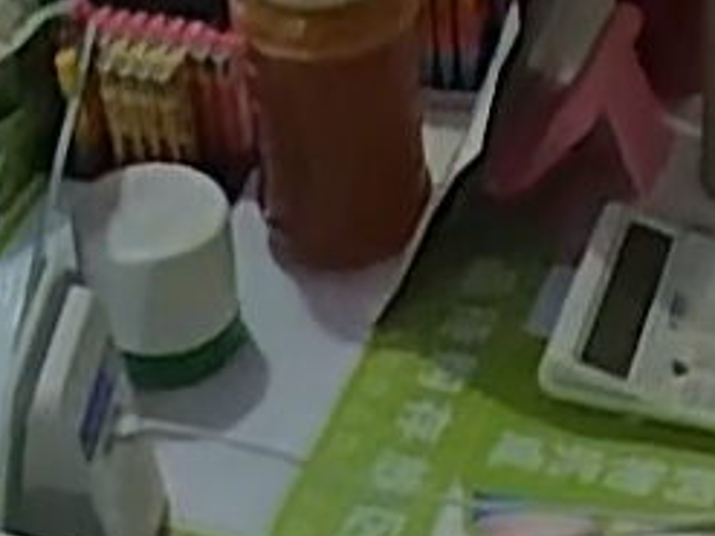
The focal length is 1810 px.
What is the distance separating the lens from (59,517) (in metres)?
0.712

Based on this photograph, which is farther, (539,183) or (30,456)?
(539,183)

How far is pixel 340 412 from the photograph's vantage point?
2.681ft

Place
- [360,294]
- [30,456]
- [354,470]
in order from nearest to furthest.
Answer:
[30,456], [354,470], [360,294]

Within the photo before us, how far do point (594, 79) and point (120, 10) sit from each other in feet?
0.816

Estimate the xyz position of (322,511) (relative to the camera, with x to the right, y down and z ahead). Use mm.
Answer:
(-15, 106, 785)

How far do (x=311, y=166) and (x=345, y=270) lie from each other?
8.5 centimetres

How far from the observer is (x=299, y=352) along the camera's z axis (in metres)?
0.851

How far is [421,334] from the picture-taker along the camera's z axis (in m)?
0.879

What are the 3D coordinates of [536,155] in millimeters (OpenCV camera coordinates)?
(92, -58, 933)

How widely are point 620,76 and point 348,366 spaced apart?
0.201 m

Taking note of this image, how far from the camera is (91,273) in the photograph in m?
0.824

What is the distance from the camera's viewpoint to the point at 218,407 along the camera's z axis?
81.9 cm

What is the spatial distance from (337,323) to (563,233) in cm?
14.4

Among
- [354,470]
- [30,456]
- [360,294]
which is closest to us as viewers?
[30,456]

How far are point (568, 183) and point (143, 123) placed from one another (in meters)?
0.222

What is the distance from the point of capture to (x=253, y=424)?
0.824 meters

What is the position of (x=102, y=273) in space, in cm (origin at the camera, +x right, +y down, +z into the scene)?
(-11.6, 0.3, 82.0)

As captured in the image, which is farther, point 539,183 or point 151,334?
point 539,183

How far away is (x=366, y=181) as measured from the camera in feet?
2.931

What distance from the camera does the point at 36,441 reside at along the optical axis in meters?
0.697

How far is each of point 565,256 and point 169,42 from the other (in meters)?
0.239

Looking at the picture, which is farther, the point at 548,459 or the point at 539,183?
the point at 539,183
